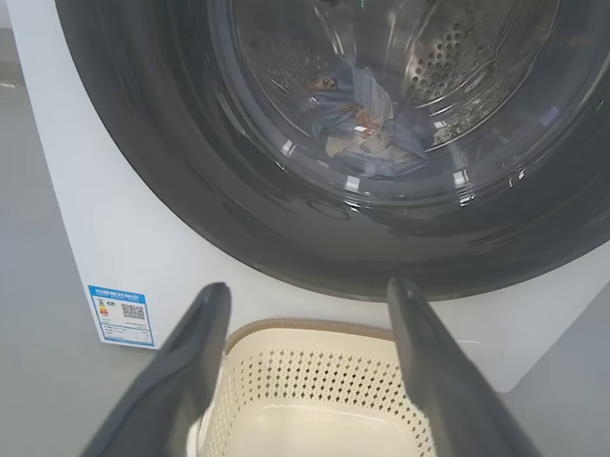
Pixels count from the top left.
Estimate how far the basket at pixel 321,369 lies from the clothes at pixel 362,125 in the physical scene.
A. 29.3 centimeters
B. 16.9 centimeters
C. 9.8 centimeters
A
Is the gap between the camera and the washing machine door at pixel 139,97 smaller than 70 centimeters?
A. No
B. Yes
B
distance from camera to the clothes at pixel 362,125?
A. 39.4 centimeters
B. 19.0 centimeters
C. 9.1 centimeters
D. 4.4 centimeters
A
The blue label sticker at pixel 121,315 and the spot at pixel 278,170: which of them is farther from the lens?
A. the blue label sticker at pixel 121,315
B. the spot at pixel 278,170
A
How much distance separates the camera from the spot at pixel 462,290?
A. 304.5 centimeters
B. 150.6 centimeters
C. 36.9 centimeters
D. 74.5 centimeters
C
What's the camera depth reading for the basket at pixel 321,369?
A. 49.5 centimeters
B. 28.9 centimeters
A
